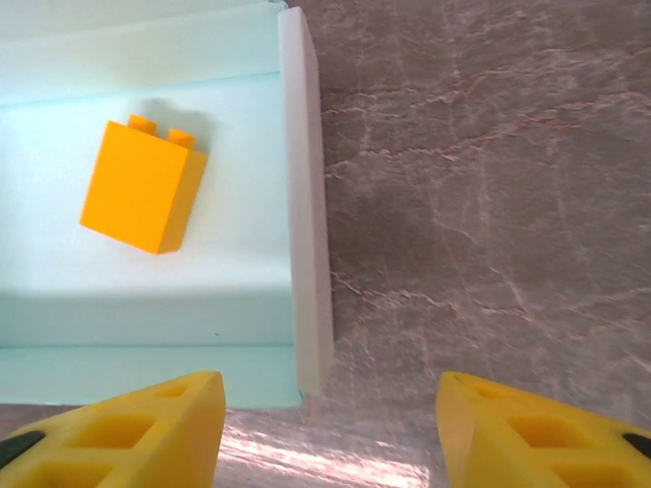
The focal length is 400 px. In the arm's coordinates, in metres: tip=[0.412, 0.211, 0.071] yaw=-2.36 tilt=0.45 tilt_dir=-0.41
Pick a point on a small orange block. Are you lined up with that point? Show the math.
Small orange block: pixel (145, 180)
Going straight down, the gripper lands at: (356, 333)
Gap right in the picture ≈ -0.070 m
Gap up in the picture ≈ 0.055 m
Picture right, in the arm's axes = (cos(yaw), sin(yaw)) = (cos(-2.36), sin(-2.36)) = (-0.710, -0.704)
Picture up, in the arm's axes = (-sin(yaw), cos(yaw)) = (0.704, -0.710)
Move = gap right · picture right + gap up · picture up = -0.070 · (-0.710, -0.704) + 0.055 · (0.704, -0.710) = (0.088, 0.010) m
New position = tip + move = (0.412, 0.211) + (0.088, 0.010) = (0.500, 0.221) m
Distance to move = √(0.088² + 0.010²) = 0.089 m
Lined up (within 0.02 m)? 0.089 ≥ 0.02, so no
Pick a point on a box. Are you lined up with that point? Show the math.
Box: pixel (105, 319)
Going straight down, the gripper lands at: (356, 333)
Gap right in the picture ≈ -0.102 m
Gap up in the picture ≈ 0.001 m
Picture right, in the arm's axes = (cos(yaw), sin(yaw)) = (cos(-2.36), sin(-2.36)) = (-0.710, -0.704)
Picture up, in the arm's axes = (-sin(yaw), cos(yaw)) = (0.704, -0.710)
Move = gap right · picture right + gap up · picture up = -0.102 · (-0.710, -0.704) + 0.001 · (0.704, -0.710) = (0.073, 0.071) m
New position = tip + move = (0.412, 0.211) + (0.073, 0.071) = (0.485, 0.282) m
Distance to move = √(0.073² + 0.071²) = 0.102 m
Lined up (within 0.02 m)? 0.102 ≥ 0.02, so no
